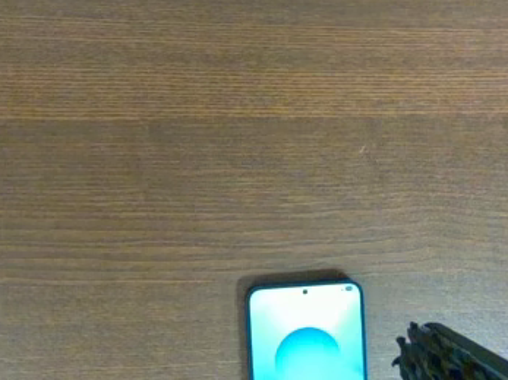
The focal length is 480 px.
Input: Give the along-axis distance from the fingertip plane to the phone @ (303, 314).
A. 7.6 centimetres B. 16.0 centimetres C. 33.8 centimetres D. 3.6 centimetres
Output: B. 16.0 centimetres
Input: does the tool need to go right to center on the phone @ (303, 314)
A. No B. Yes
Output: B. Yes
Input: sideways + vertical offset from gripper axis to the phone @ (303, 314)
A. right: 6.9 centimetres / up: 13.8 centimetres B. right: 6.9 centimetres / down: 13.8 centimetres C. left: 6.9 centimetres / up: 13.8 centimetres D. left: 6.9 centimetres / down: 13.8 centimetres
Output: B. right: 6.9 centimetres / down: 13.8 centimetres
